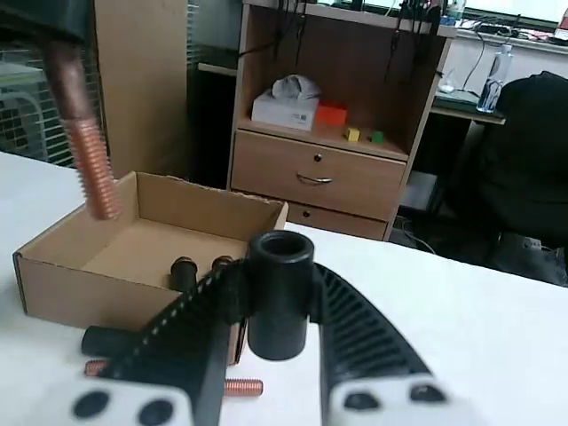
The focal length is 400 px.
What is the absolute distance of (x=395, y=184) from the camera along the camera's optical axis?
4.212 feet

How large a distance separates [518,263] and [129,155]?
2.06m

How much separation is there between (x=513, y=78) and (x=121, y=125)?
6.177ft

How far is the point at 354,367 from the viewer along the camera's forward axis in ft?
0.28

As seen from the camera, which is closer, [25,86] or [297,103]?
[25,86]

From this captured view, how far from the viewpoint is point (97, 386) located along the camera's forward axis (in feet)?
0.25

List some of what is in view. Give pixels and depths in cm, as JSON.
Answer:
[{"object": "held bolt", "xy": [87, 143], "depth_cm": 12.2}, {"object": "black sleeve", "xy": [280, 306], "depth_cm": 12.0}]

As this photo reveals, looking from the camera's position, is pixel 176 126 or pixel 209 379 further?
pixel 176 126

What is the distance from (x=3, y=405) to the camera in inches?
8.45

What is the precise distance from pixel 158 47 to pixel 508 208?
154.6cm

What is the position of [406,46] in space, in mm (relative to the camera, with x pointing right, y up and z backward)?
(394, 575, -1385)

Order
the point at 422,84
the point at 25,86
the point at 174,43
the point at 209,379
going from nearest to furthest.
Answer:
the point at 209,379 → the point at 25,86 → the point at 422,84 → the point at 174,43

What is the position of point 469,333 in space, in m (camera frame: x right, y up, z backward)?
(0.150, -0.102, -0.341)

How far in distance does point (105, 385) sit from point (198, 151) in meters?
1.91

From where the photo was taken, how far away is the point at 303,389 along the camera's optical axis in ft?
0.85

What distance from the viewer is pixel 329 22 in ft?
4.62

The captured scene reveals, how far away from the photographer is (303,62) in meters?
1.49

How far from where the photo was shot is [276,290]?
0.12 meters
